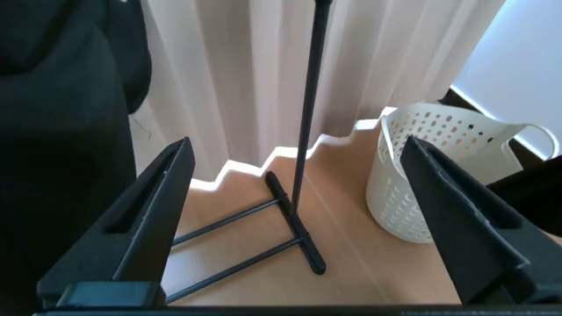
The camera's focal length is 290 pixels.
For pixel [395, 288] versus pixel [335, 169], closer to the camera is pixel [395, 288].
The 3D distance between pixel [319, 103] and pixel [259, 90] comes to 0.267 m.
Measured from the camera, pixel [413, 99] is 1.317 m away.
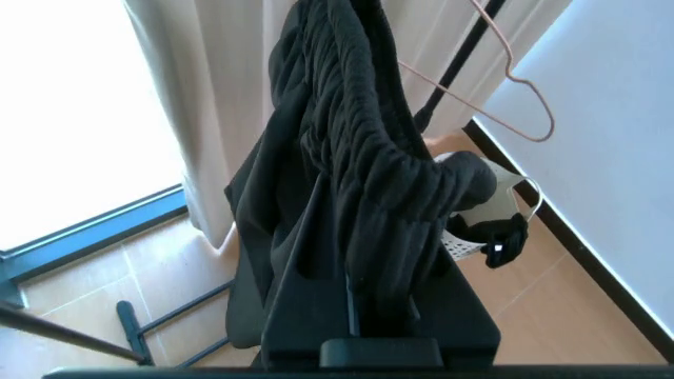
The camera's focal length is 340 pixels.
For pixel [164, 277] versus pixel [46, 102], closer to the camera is pixel [46, 102].
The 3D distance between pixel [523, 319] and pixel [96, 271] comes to 1.641 m.
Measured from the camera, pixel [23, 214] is 1.016 m away.
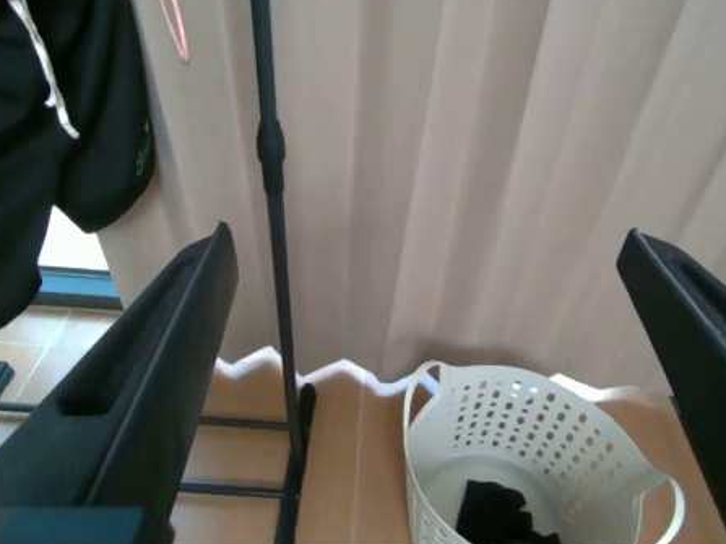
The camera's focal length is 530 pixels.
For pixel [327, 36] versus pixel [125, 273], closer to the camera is pixel [327, 36].
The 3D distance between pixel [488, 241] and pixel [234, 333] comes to 0.662 m.
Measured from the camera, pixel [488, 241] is 1.034 m away.
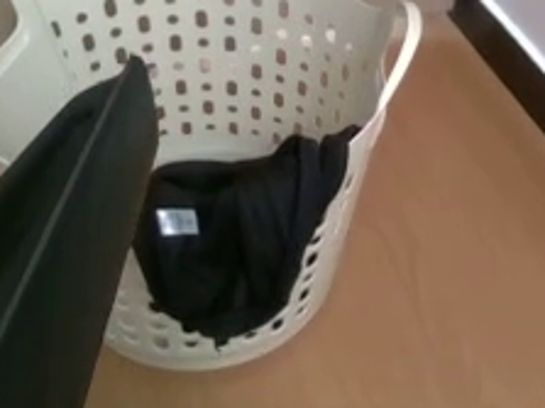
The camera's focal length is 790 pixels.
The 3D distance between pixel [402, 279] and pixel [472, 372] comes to 0.151 m.
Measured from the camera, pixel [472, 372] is 0.906 m away.
